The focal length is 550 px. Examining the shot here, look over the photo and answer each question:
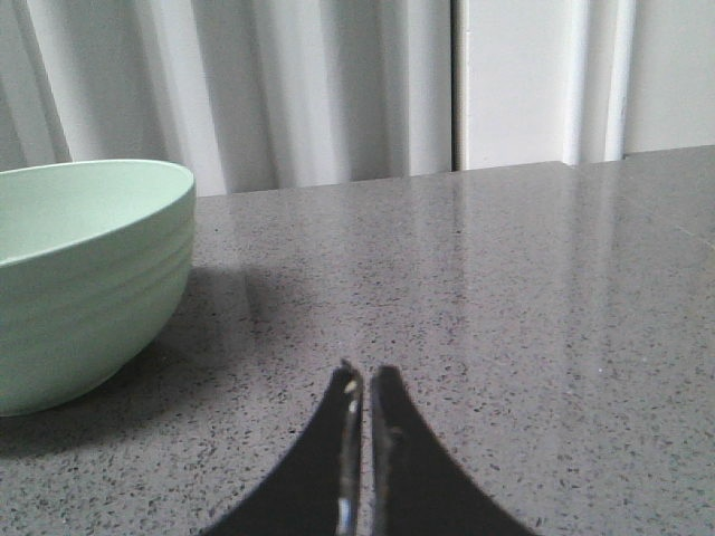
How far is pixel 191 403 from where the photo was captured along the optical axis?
27.5 centimetres

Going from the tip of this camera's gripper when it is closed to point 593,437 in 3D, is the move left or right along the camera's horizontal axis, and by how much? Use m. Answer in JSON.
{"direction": "right", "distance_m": 0.097}

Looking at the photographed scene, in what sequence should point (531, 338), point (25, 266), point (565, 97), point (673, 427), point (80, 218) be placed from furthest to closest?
point (565, 97) → point (80, 218) → point (531, 338) → point (673, 427) → point (25, 266)

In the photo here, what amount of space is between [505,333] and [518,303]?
38 millimetres

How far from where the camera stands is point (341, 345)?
1.031 ft

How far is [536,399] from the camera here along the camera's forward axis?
25.7cm

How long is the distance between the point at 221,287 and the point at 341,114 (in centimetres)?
29.1

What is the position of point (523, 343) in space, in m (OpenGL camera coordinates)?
(0.089, -0.048, -0.301)

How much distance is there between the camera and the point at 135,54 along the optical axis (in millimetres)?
596

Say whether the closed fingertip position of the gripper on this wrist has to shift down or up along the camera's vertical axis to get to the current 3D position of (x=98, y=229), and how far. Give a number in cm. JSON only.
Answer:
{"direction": "up", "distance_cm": 5.0}

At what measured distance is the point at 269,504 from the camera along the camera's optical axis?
0.225 ft

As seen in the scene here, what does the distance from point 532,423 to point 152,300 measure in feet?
0.61

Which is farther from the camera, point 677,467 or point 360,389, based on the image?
point 677,467

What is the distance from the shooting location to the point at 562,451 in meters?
0.23

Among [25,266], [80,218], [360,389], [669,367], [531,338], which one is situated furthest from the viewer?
[80,218]

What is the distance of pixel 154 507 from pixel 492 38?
0.54m

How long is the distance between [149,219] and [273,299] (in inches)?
5.68

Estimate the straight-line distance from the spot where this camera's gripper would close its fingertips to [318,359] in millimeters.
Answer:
189

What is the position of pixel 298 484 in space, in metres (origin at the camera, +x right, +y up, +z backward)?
(-0.008, -0.030, -0.073)

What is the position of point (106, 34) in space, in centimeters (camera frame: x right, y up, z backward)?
(-26.7, 23.3, -57.8)

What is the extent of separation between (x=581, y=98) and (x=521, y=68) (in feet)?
0.24

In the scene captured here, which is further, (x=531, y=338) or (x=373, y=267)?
(x=373, y=267)

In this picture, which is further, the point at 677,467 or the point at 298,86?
the point at 298,86

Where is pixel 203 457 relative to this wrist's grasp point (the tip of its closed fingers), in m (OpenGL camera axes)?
(-0.070, -0.056, -0.123)

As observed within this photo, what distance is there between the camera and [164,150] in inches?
25.29

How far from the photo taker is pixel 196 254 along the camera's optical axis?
466 mm

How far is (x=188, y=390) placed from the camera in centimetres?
28.6
